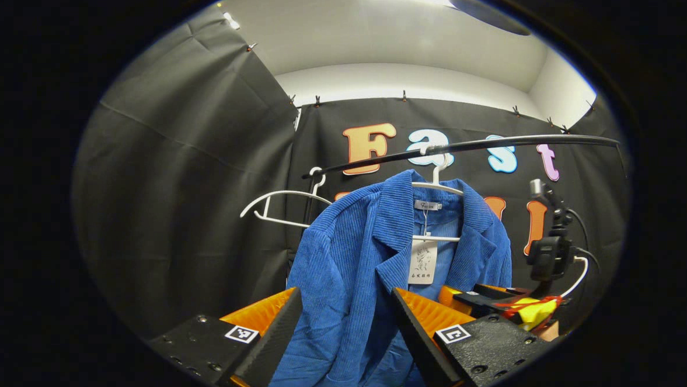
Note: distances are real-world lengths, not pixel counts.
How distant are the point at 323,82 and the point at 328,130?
3.729 ft

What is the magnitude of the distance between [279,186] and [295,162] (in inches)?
7.05

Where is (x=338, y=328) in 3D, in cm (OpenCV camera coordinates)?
(-0.8, 21.1, 19.5)

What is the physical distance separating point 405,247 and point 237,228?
62.2 cm

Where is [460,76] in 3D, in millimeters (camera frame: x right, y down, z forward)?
(1353, -1604, 1451)

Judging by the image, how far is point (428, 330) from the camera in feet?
0.23

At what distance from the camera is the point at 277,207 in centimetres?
86.5

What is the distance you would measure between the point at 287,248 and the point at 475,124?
1.22 meters

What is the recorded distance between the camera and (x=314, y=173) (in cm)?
52.1

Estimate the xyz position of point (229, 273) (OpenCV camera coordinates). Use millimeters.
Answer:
(-422, 327, 532)

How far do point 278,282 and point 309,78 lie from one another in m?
2.10

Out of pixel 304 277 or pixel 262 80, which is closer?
pixel 304 277

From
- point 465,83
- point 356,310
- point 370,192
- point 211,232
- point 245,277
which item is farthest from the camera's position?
point 465,83

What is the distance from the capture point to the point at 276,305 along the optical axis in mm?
109

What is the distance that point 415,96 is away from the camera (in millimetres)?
898

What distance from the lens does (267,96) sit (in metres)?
0.75

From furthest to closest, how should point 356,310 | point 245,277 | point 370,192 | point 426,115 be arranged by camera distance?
point 426,115, point 245,277, point 370,192, point 356,310

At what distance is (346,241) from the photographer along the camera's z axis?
243 mm

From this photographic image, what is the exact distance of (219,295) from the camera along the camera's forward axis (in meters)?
0.45

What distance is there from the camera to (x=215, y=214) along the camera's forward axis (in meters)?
0.52

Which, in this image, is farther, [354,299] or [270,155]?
[270,155]

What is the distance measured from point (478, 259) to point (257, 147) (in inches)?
34.18

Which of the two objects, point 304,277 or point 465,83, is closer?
point 304,277
